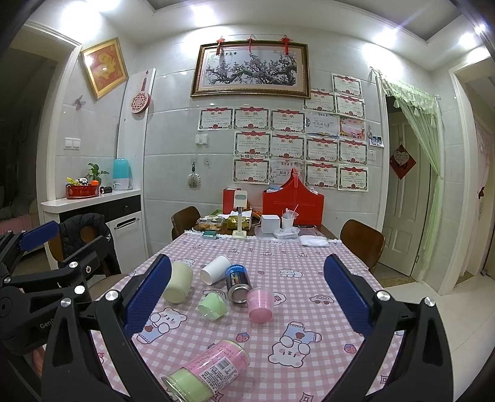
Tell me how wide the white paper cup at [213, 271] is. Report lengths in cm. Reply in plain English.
The width across the white paper cup at [213, 271] works out to 6.0 cm.
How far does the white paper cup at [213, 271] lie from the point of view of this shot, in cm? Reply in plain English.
In this image, the depth of the white paper cup at [213, 271] is roughly 52.4 cm.
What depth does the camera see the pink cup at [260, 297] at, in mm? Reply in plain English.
The camera is separated from the pink cup at [260, 297] by 394 mm.
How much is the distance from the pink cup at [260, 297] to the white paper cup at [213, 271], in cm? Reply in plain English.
Between the pink cup at [260, 297] and the white paper cup at [213, 271], the distance is 18.2 cm.
